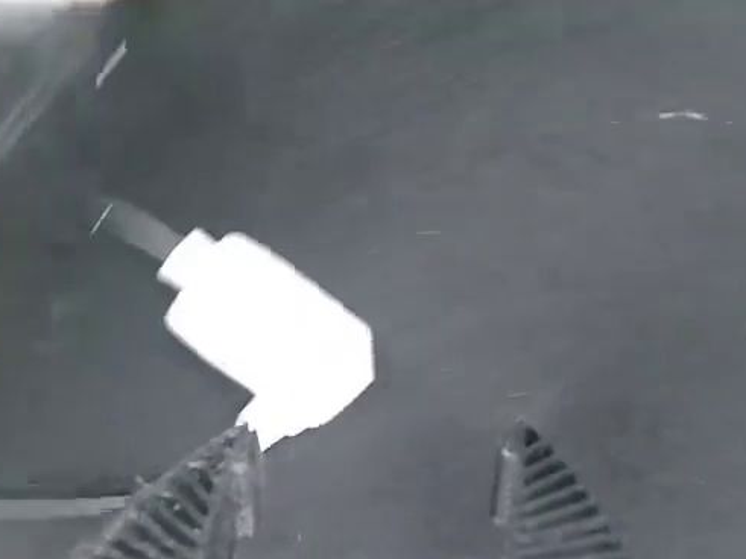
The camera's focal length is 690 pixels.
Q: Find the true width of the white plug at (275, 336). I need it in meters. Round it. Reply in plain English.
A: The white plug at (275, 336) measures 0.04 meters across.
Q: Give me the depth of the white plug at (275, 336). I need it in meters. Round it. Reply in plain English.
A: The camera sees the white plug at (275, 336) at a depth of 0.19 meters.
